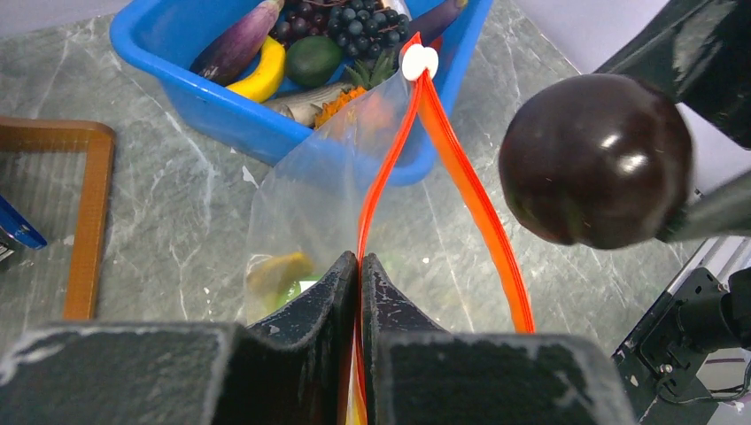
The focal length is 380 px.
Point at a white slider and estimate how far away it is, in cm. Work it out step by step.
Pixel: (418, 59)
Endpoints: (399, 62), (437, 62)
Span in pixels = 437 − 399 = 38 px
Actual span ≈ 1.8 cm
Distance = focal length × actual span ÷ span in pixels = 380 × 1.8 ÷ 38 = 18.0 cm
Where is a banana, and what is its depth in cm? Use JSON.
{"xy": [257, 88], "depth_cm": 44.5}
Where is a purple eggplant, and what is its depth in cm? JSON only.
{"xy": [222, 61], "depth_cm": 42.9}
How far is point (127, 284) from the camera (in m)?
0.360
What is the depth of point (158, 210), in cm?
39.6
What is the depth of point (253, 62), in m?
0.470
